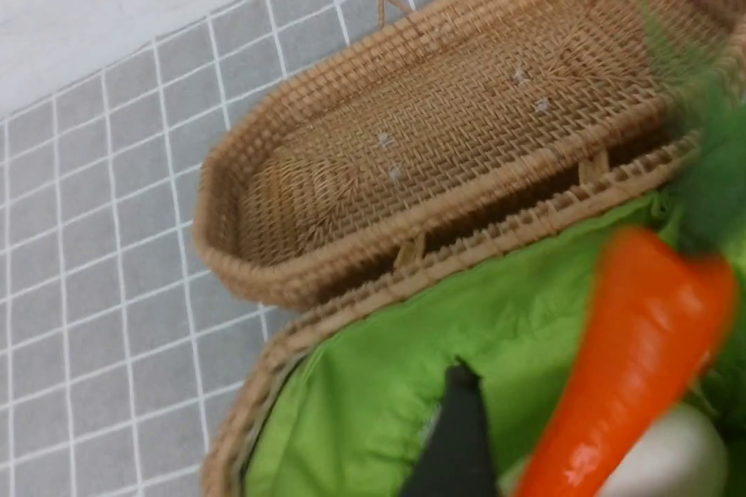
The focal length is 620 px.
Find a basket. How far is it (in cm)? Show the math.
Position in the image: (452, 116)
Edge pixels: (194, 237), (642, 30)
Size in pixels = √((642 − 194)² + (237 − 30)²) = 494 px
Actual size ≈ 25.4 cm
Depth = focal length × actual size / size in pixels = 620 × 25.4 / 494 = 31.9 cm
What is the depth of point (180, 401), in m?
0.39
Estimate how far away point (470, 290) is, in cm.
23.8
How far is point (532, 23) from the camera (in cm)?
36.3
